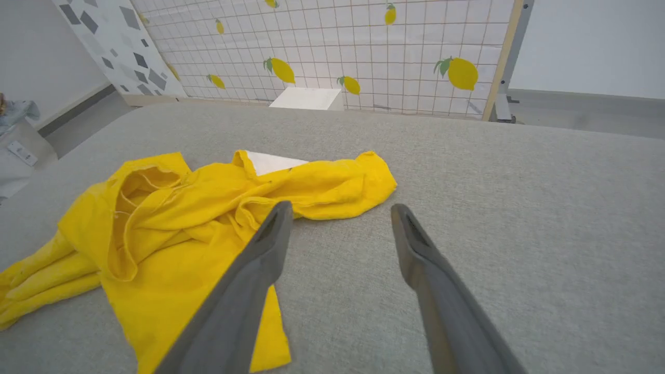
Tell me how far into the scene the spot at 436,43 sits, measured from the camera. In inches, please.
Its depth is about 26.9 inches.
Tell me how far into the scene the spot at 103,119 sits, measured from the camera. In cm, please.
Estimated at 139.3 centimeters.
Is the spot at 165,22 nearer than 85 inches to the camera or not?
yes
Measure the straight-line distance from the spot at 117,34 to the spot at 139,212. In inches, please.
The distance is about 52.4 inches.
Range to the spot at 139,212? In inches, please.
I'd say 7.6 inches.
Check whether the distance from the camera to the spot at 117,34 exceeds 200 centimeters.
no
